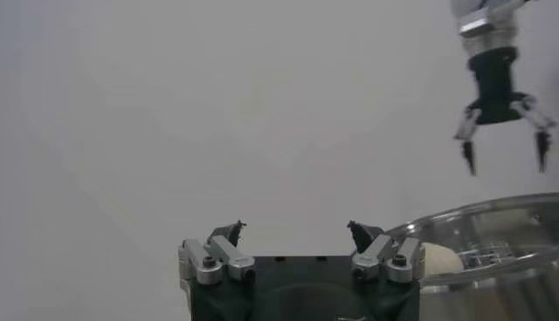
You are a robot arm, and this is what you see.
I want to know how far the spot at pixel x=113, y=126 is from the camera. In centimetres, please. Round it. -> 60 cm
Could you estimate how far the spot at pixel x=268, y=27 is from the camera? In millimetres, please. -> 685 mm
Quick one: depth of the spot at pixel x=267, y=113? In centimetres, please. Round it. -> 66 cm
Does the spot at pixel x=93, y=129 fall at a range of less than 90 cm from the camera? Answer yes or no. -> yes
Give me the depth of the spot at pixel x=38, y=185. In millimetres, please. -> 570 mm
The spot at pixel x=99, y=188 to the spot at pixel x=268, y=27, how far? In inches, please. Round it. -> 20 in
